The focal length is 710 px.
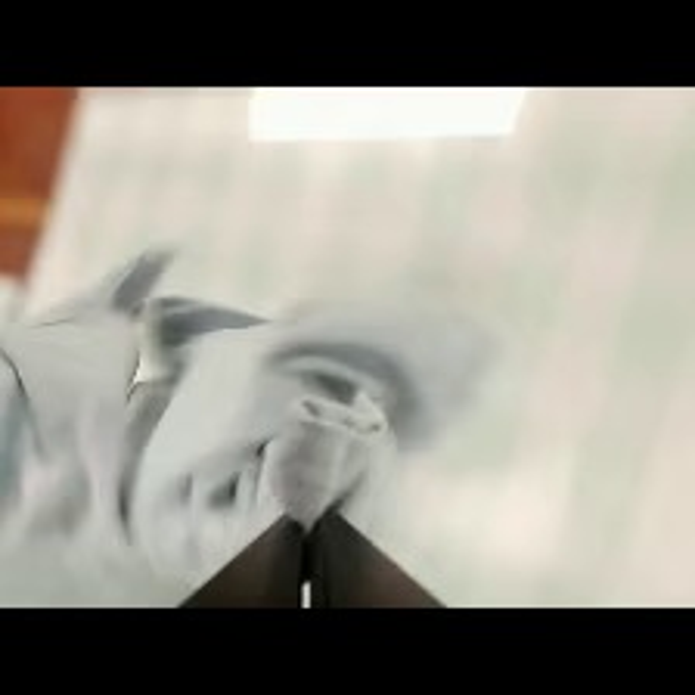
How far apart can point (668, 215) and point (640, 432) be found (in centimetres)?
12.4

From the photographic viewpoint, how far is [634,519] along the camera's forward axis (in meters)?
0.39

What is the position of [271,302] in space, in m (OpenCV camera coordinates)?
(-0.023, -0.063, 0.537)

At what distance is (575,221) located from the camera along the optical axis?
429mm

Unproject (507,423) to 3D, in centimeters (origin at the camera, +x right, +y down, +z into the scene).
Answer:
(12.7, 2.3, 43.8)

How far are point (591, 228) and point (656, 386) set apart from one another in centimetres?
10.1

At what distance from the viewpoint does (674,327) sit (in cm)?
39.3

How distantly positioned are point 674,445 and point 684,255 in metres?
0.10

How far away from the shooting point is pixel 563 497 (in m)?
0.42

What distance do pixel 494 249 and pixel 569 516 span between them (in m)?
0.17

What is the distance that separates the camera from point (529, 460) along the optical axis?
42.9 cm

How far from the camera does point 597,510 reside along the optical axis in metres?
0.41

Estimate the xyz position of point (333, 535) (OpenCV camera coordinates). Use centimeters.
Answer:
(0.8, 3.6, 17.0)

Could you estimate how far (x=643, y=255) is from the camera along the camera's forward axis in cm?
40.5

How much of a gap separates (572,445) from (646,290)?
9.7cm

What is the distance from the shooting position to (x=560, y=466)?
1.374 feet

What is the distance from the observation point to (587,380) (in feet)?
1.36

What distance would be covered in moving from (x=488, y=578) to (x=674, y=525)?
0.11m
